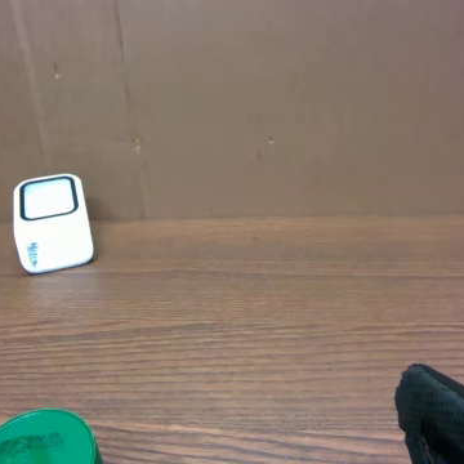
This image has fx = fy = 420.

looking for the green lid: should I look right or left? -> left
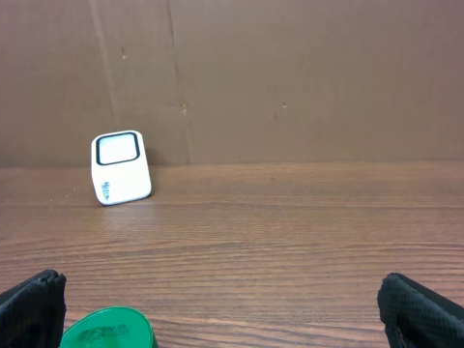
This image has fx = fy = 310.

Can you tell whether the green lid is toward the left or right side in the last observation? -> left
